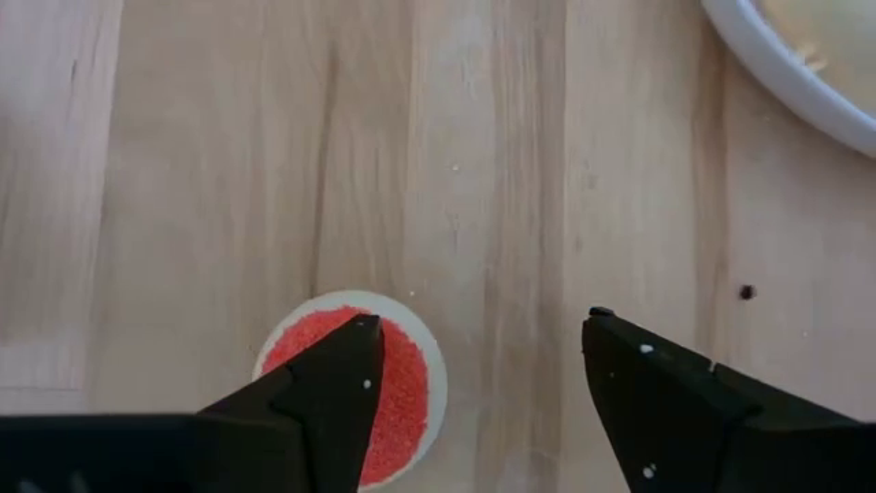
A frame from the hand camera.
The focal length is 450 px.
Relative to the gripper's fingertips, the white plate at column 823, row 107 is positioned 9 centimetres to the right, 5 centimetres up and 2 centimetres forward.
